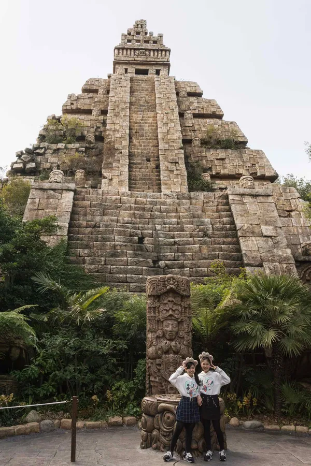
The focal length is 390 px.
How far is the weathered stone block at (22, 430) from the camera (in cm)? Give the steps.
Opposite edges: (14, 429), (30, 429)
Real size ≈ 23.2 cm
Apparent size = 30 − 14 = 16 px
Distance = focal length × real size ÷ apparent size = 390 × 23.2 ÷ 16 = 565.5 cm
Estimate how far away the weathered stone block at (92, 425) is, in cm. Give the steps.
Opposite edges: (84, 425), (100, 425)
Real size ≈ 24.5 cm
Apparent size = 100 − 84 = 16 px
Distance = focal length × real size ÷ apparent size = 390 × 24.5 ÷ 16 = 597.2 cm
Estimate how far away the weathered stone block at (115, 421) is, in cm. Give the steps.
Opposite edges: (107, 421), (122, 421)
Real size ≈ 23.9 cm
Apparent size = 122 − 107 = 15 px
Distance = focal length × real size ÷ apparent size = 390 × 23.9 ÷ 15 = 621.4 cm
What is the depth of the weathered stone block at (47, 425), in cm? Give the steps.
Opposite edges: (39, 425), (54, 425)
Real size ≈ 21.5 cm
Apparent size = 54 − 39 = 15 px
Distance = focal length × real size ÷ apparent size = 390 × 21.5 ÷ 15 = 559.0 cm
